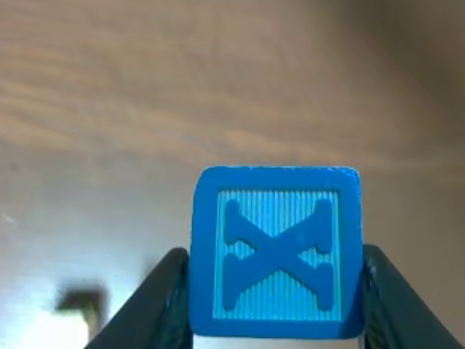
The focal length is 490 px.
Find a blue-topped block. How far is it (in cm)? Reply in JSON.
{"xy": [277, 222], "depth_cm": 8.6}
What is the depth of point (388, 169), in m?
0.370
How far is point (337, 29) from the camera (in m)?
0.382
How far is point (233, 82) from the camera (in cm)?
36.8
